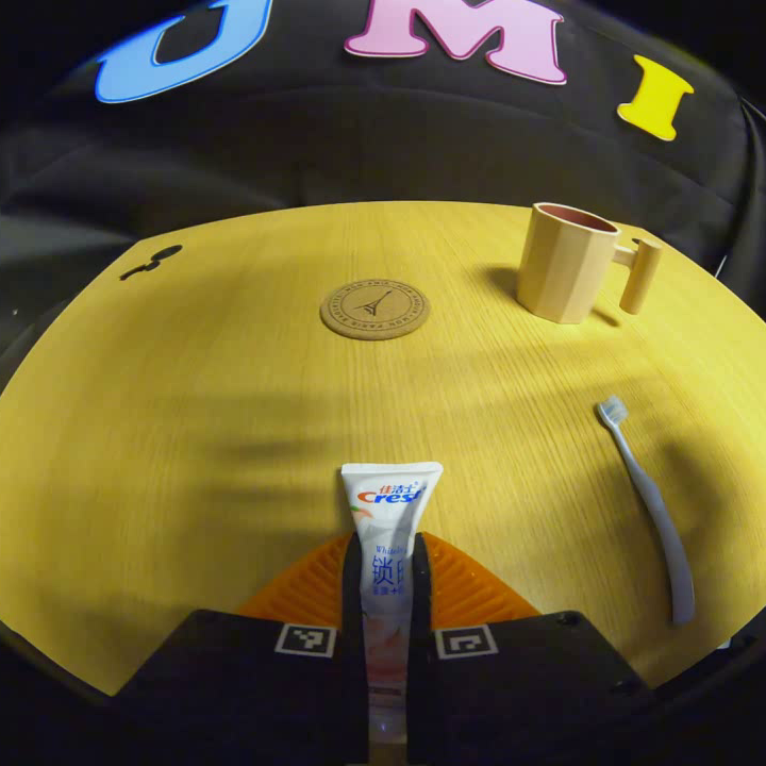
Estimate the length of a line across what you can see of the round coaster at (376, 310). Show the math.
Actual size ≈ 9.1 cm
Edges: (321, 309), (428, 309)
Size in pixels = 428 - 321 = 107 px
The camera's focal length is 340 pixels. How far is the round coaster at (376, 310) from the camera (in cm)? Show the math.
Depth = focal length * actual size / size in pixels = 340 * 9.1 / 107 = 28.9 cm
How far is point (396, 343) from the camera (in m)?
0.255
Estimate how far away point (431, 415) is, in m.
0.209
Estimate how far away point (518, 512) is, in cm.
16.4
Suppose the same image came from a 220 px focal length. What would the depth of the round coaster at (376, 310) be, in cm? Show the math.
Depth = focal length * actual size / size in pixels = 220 * 9.1 / 107 = 18.7 cm
